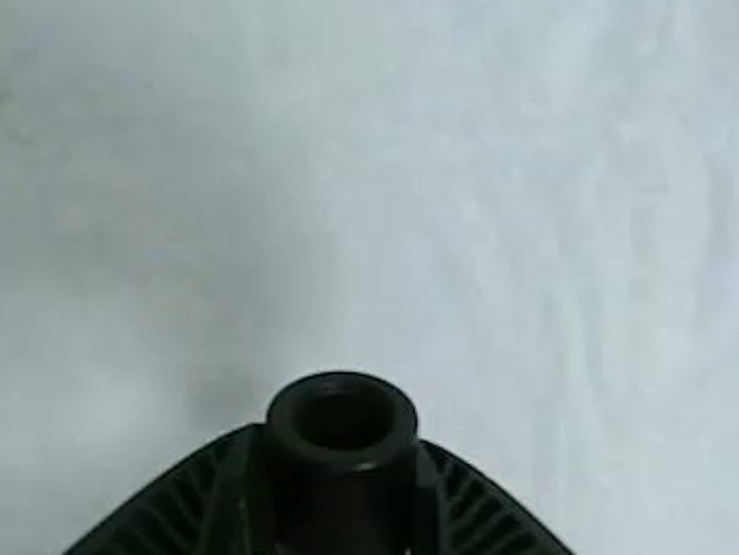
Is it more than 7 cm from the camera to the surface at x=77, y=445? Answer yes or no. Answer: yes
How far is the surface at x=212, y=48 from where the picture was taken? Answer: It's 14.5 cm away.
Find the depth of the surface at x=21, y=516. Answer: Looks like 16.6 cm.
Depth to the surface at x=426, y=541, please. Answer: Its depth is about 12.4 cm.
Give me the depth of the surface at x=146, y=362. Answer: Looks like 15.8 cm.
